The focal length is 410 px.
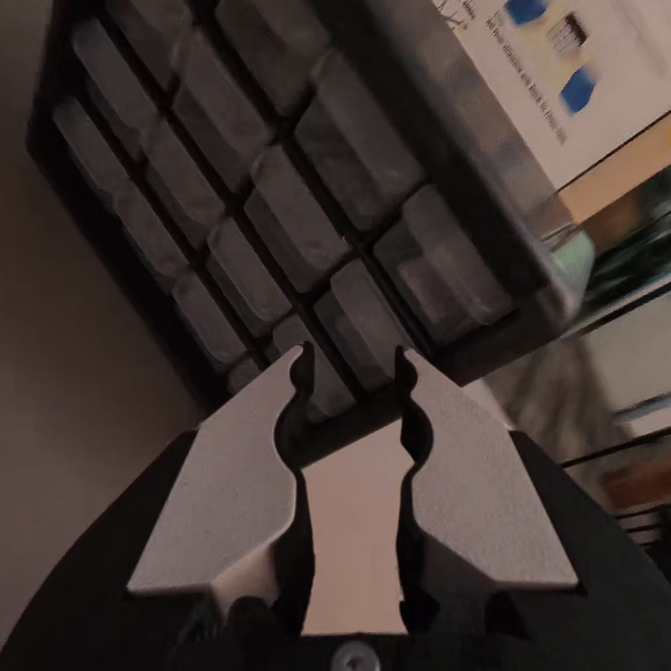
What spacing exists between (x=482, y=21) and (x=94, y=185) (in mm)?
312

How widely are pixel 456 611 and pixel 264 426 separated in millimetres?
56

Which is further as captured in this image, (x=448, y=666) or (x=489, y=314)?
(x=489, y=314)

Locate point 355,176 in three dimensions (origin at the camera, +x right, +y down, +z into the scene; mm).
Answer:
(9, -62, 173)

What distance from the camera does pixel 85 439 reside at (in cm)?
22.0

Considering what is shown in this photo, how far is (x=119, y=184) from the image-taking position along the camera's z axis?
25.5 centimetres

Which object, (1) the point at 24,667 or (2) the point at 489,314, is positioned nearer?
(1) the point at 24,667

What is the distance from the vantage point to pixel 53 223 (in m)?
0.278

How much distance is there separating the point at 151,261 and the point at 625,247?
4.404m

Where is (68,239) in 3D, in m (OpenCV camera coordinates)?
(-0.165, -0.057, 0.278)

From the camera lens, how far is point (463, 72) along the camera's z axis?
20.9 cm

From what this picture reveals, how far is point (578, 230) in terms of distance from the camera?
0.780ft

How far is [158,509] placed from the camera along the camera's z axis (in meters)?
0.074

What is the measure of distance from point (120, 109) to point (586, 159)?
1.054ft

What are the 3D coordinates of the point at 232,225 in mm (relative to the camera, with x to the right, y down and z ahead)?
(-50, -53, 218)

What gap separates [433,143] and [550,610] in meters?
0.134

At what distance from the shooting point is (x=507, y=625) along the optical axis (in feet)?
0.181

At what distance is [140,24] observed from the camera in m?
0.220

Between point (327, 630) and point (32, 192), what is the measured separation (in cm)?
33.1

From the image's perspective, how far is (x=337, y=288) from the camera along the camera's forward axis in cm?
18.2
